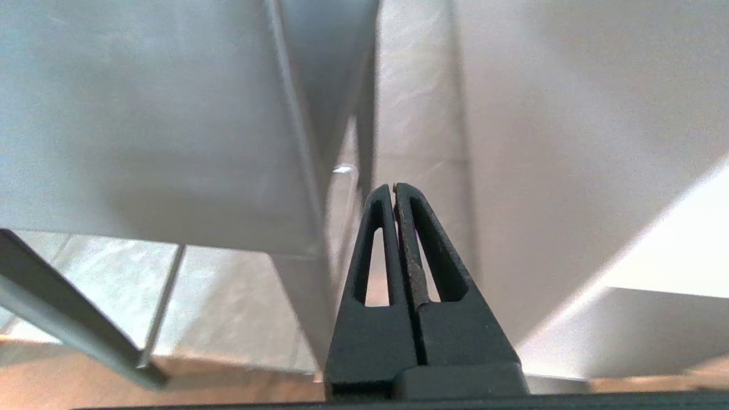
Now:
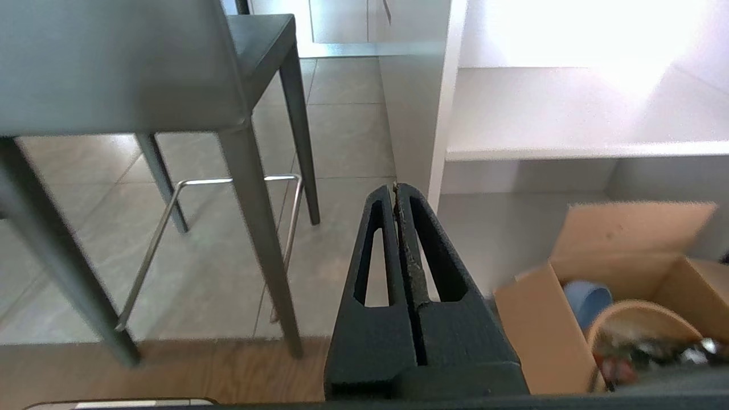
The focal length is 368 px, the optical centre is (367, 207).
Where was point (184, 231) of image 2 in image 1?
hidden
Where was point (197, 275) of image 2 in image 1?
[229, 275]
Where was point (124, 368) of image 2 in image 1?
[150, 387]
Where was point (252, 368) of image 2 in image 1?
out of view
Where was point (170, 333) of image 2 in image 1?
[199, 350]
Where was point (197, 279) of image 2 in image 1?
[229, 281]
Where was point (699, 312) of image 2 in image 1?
out of view
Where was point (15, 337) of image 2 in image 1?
[36, 330]
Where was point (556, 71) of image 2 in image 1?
out of view
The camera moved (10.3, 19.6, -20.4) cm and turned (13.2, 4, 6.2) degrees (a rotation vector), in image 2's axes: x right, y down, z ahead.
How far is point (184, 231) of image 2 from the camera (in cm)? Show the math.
In image 1: hidden, so can't triangulate
Estimated depth ≈ 107.4 cm
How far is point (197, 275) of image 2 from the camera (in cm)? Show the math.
In image 1: (229, 275)
Lens distortion: small
Corrected for the turn = (229, 275) rotated by (-13.2, -4, -6.2) degrees = (200, 390)
Parallax in y = 390 - 275 = 115 px
Pixels from centre = 390 - 207 = 183 px
Depth = (focal length * move down - pixels from centre * move ahead) / parallax = (368 * 19.6 - 183 * (-20.4)) / 115 = (7212.8 - (-3733.2)) / 115 = 10946 / 115 = 95.2 cm
